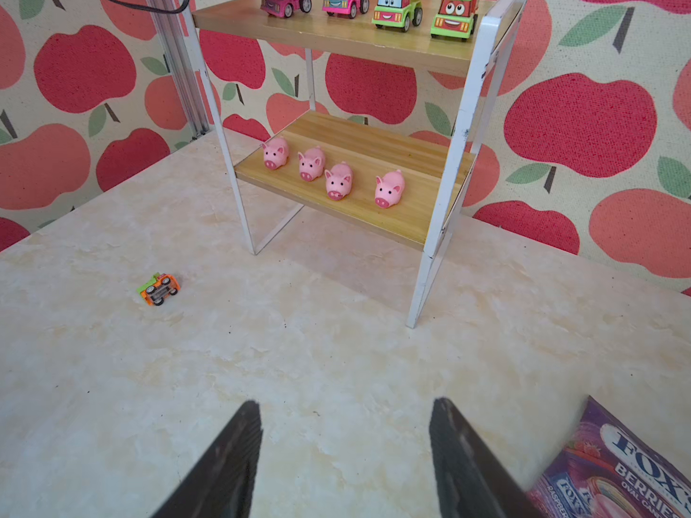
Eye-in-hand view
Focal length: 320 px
To push the truck at <456, 18> aside, should the gripper travel along the right or left part of the frame? right
If the picture stays fixed, which way must the frame move to put the truck at <456, 18> in the centre, left or right? right
